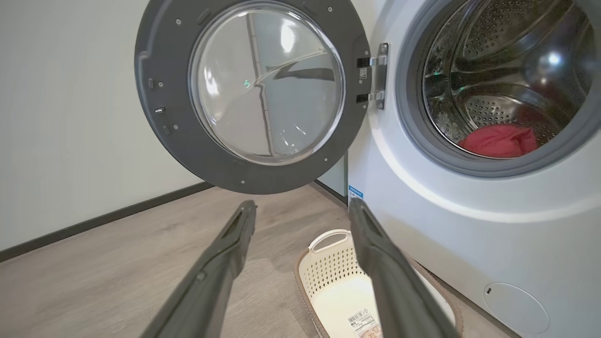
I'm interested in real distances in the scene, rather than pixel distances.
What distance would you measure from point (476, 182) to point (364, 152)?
10.74 inches

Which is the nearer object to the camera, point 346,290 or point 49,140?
point 346,290

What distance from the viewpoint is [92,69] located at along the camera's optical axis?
2.494 feet

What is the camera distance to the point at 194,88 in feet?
1.303

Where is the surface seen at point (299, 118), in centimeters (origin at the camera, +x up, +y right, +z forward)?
(11.5, 0.0, 50.5)

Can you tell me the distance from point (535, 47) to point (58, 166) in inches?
60.63

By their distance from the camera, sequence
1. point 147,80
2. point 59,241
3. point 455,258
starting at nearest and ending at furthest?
point 147,80 → point 455,258 → point 59,241

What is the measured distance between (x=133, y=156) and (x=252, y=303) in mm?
781

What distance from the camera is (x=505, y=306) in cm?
43.9

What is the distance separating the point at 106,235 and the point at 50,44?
2.295 feet

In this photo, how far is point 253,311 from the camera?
558 millimetres

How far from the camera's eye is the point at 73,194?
87.4cm

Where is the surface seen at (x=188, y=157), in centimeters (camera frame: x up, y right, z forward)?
(2.5, -22.0, 45.4)

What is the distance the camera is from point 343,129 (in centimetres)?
54.7

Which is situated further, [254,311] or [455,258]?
[254,311]

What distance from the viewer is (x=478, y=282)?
475 mm

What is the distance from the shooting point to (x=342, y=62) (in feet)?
1.520

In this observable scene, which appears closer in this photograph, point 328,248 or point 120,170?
point 328,248

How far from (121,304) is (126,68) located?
785mm

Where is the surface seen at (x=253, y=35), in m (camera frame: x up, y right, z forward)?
(0.233, -0.079, 0.390)

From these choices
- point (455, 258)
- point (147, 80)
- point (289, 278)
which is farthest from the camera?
point (289, 278)

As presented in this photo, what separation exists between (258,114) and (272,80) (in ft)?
0.238

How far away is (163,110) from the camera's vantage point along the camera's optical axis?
1.308 ft
